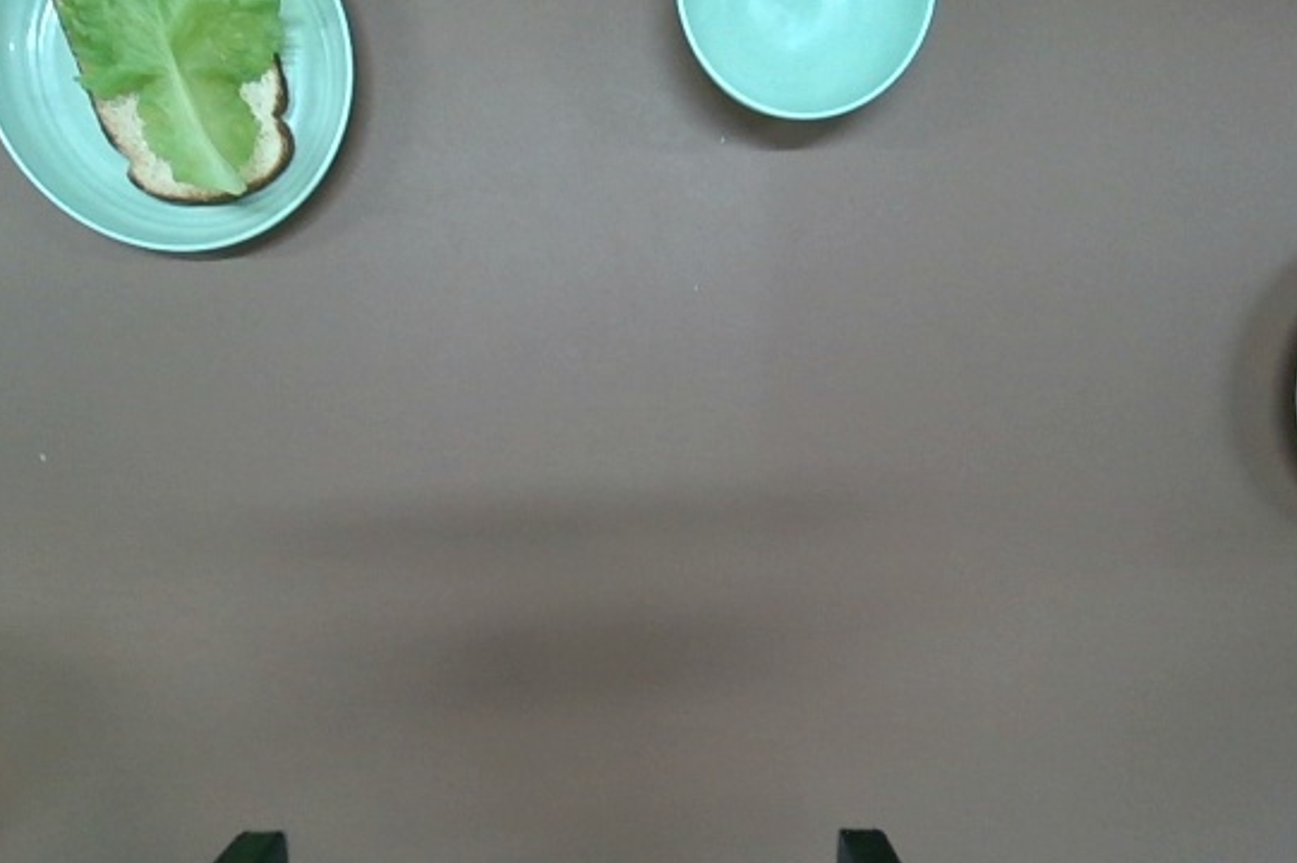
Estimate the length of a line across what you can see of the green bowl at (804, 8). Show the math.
Physical span ~ 13.1 cm
Opposite edges: (679, 16), (931, 16)
Span in the image = 931 - 679 = 252 px
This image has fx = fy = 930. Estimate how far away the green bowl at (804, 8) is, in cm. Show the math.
Distance = focal length * physical span / span in the image = 930 * 13.1 / 252 = 48.3 cm
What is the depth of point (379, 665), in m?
0.591
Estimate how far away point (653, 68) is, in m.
0.525
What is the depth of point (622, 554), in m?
0.580
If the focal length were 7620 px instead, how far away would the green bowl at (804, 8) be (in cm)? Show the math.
Distance = focal length * physical span / span in the image = 7620 * 13.1 / 252 = 396.1 cm
